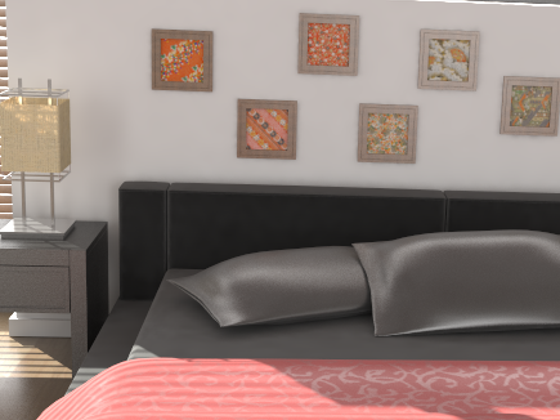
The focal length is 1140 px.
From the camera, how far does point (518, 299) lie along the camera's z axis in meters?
3.17

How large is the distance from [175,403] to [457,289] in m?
0.97

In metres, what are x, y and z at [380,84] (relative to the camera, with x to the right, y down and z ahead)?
(0.34, -0.43, 3.88)

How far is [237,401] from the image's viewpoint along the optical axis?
2.59m

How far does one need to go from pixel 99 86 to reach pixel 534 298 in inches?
64.5

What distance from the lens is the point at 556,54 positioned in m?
3.84

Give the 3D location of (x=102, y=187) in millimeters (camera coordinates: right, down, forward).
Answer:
(-597, -75, 3971)

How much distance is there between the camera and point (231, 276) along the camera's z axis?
3.29 m

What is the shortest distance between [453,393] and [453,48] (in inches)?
61.3

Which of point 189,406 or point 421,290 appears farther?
point 421,290

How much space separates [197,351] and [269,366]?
0.28 m

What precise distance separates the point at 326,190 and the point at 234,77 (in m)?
0.49

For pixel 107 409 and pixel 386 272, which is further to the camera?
pixel 386 272

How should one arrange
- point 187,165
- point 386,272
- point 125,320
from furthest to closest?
1. point 187,165
2. point 125,320
3. point 386,272

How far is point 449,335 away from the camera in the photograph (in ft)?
10.4

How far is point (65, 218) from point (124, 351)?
784 millimetres

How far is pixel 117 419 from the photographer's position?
243 cm

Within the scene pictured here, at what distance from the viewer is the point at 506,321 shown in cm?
315

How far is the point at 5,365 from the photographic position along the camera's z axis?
379 cm

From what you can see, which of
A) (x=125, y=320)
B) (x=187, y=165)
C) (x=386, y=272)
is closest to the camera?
(x=386, y=272)

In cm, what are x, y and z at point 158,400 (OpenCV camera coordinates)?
(-27, 43, 260)

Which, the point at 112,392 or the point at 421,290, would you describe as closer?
the point at 112,392

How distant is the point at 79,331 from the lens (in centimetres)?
362
